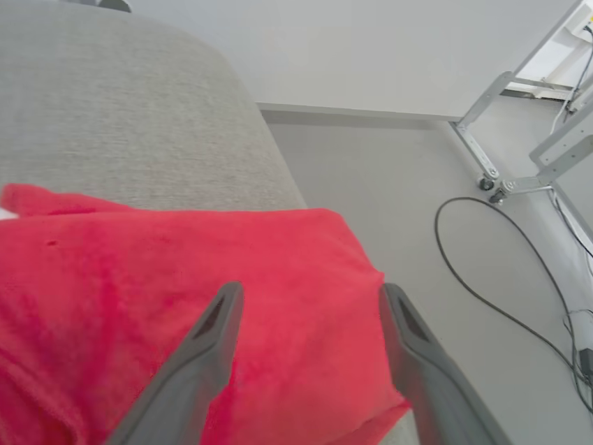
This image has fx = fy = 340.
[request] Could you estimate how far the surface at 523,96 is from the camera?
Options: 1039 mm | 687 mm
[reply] 1039 mm
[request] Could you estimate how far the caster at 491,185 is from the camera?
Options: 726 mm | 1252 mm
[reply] 726 mm
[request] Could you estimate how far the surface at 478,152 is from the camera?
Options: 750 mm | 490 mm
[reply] 750 mm
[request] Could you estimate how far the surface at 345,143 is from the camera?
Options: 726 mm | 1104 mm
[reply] 726 mm
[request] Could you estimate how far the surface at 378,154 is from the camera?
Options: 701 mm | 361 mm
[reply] 701 mm
